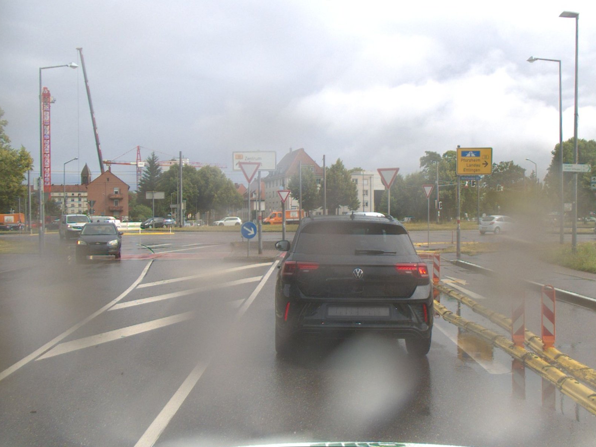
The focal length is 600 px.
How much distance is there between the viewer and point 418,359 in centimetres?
621

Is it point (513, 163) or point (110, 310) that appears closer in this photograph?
point (110, 310)

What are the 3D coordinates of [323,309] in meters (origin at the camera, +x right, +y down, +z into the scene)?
(0.26, 0.85, 6.21)

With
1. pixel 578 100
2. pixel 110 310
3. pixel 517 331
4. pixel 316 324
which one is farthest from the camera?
pixel 578 100

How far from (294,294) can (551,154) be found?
824 inches

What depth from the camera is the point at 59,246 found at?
3645cm

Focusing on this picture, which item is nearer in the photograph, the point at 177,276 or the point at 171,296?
the point at 171,296

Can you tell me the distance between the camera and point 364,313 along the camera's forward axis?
6255 mm

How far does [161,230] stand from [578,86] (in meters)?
46.5

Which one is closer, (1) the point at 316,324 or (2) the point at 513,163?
(1) the point at 316,324

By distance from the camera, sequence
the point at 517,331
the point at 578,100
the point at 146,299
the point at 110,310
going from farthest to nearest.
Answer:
the point at 578,100
the point at 146,299
the point at 110,310
the point at 517,331

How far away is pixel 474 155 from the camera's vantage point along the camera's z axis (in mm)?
25213

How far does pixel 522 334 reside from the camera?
23.4 ft

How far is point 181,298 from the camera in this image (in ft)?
38.7

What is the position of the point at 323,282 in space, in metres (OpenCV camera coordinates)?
(0.26, 0.58, 6.27)

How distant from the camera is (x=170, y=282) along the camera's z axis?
1526 cm

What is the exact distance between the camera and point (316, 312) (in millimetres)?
6267

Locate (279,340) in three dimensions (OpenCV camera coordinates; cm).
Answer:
(-19, 114, 620)

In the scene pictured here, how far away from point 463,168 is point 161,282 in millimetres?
14925

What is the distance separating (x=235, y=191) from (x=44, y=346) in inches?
540

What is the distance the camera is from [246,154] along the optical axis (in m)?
25.4

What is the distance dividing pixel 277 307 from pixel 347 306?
0.73 meters

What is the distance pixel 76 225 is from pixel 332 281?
44.2 metres
